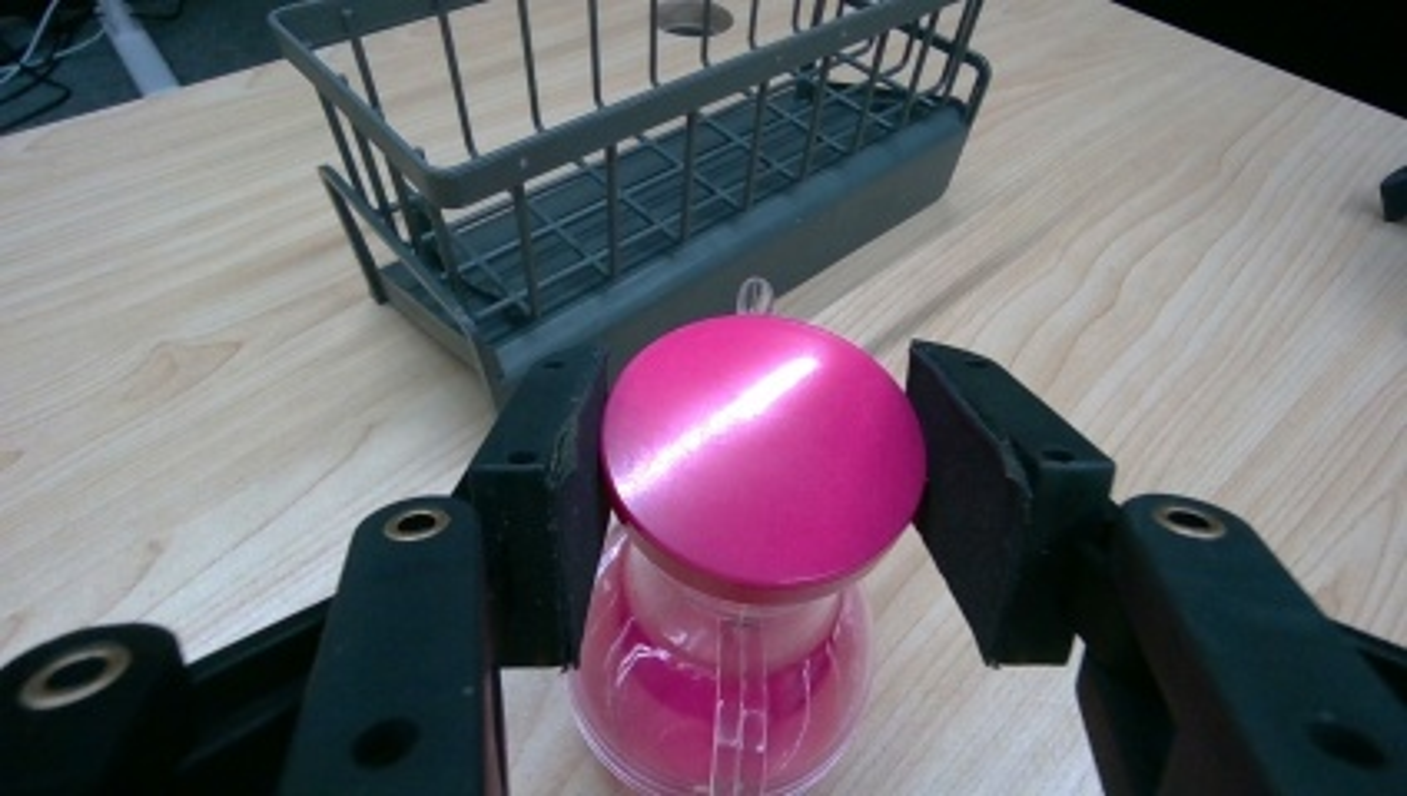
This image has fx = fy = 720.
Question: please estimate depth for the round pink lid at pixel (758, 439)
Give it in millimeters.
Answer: That's 91 mm.

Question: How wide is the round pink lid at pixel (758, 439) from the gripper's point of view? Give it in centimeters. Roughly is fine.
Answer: 4 cm wide.

